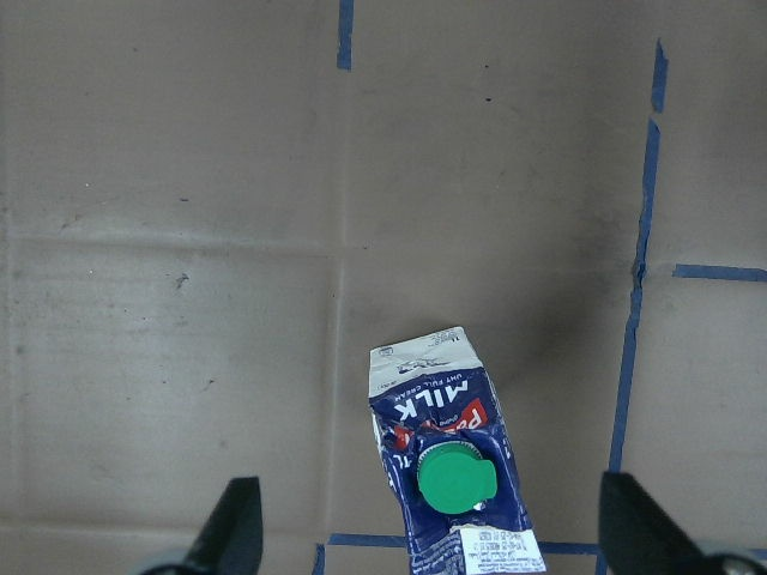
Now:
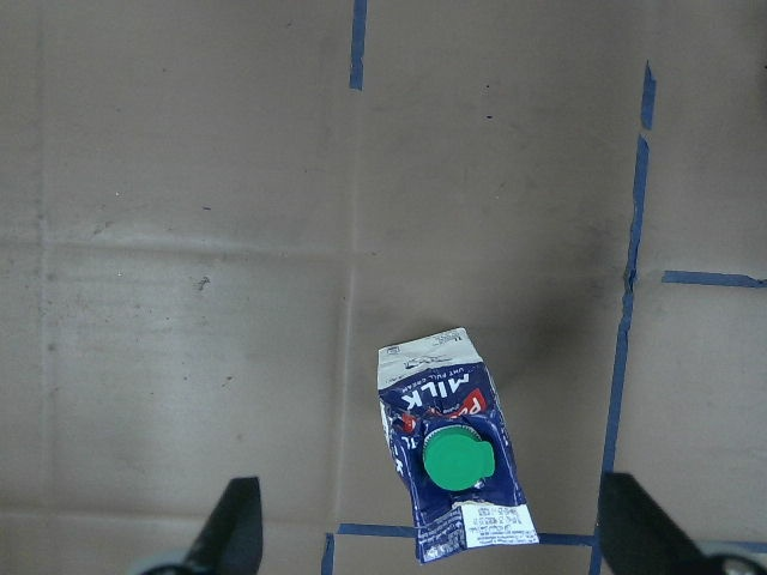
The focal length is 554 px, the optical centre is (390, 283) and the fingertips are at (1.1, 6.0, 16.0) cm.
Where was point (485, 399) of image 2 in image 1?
[486, 410]
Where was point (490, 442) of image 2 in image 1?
[492, 461]
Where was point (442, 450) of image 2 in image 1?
[438, 470]
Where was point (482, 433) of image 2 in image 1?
[483, 450]
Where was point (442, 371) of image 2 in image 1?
[439, 378]
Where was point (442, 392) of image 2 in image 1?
[439, 401]
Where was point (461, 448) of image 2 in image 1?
[460, 467]
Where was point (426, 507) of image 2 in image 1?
[420, 532]
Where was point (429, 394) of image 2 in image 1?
[424, 404]
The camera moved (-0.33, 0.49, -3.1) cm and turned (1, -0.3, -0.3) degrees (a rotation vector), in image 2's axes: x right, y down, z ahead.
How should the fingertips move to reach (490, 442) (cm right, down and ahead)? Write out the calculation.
Match in image 1: (492, 461)
Lens distortion: small
Corrected for the turn = (492, 461) rotated by (-1, 0.3, 0.3) degrees = (495, 472)
Shift in y = 472 - 442 = 30 px
Pixels from centre = 472 - 283 = 189 px
Depth = (focal length × move down - pixels from centre × move ahead) / shift = (554 × 0.49 - 189 × (-3.1)) / 30 = (271.46 - (-585.9)) / 30 = 857.36 / 30 = 28.6 cm
Right of the camera = (x - centre x) × depth / focal length = (490 - 390) × 28.6 / 554 = 5.2 cm
Down from the camera = (y - centre y) × depth / focal length = (442 - 283) × 28.6 / 554 = 8.2 cm
From the fingertips = (right, down, depth) - fingertips = (5.2, 8.2, 28.6) - (1.1, 6.0, 16.0) = (4.1, 2.2, 12.6) cm
Between the fingers? no
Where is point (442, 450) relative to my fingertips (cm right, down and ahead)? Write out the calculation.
Match in image 1: (438, 470)
Lens distortion: small
Corrected for the turn = (438, 470) rotated by (-1, 0.3, 0.3) degrees = (440, 481)
Shift in y = 481 - 450 = 31 px
Pixels from centre = 481 - 283 = 198 px
Depth = (focal length × move down - pixels from centre × move ahead) / shift = (554 × 0.49 - 198 × (-3.1)) / 31 = (271.46 - (-613.8)) / 31 = 885.26 / 31 = 28.6 cm
Right of the camera = (x - centre x) × depth / focal length = (442 - 390) × 28.6 / 554 = 2.7 cm
Down from the camera = (y - centre y) × depth / focal length = (450 - 283) × 28.6 / 554 = 8.6 cm
From the fingertips = (right, down, depth) - fingertips = (2.7, 8.6, 28.6) - (1.1, 6.0, 16.0) = (1.6, 2.6, 12.6) cm
Between the fingers? no
